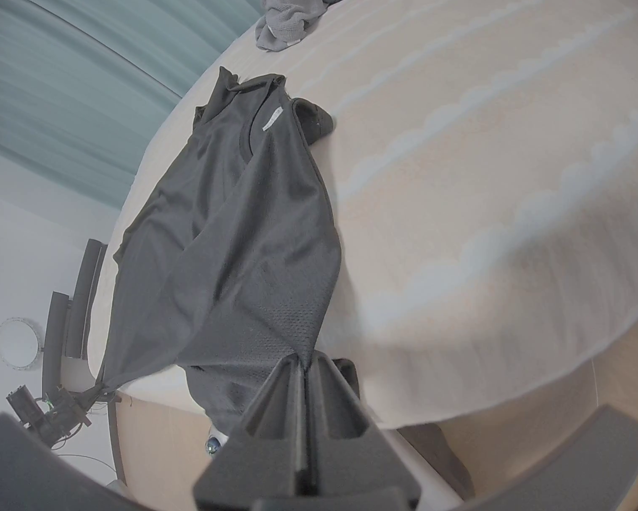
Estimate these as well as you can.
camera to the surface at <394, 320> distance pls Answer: 3.9in
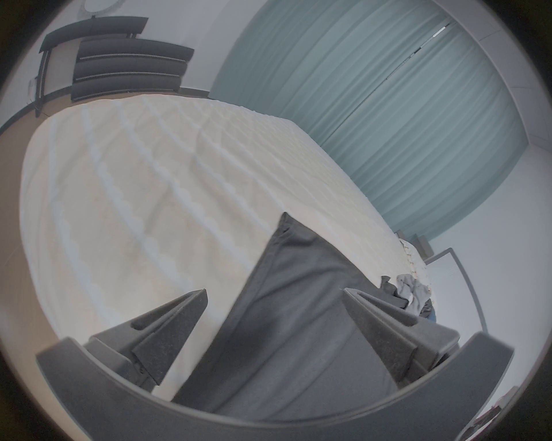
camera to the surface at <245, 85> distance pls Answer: 54.0in
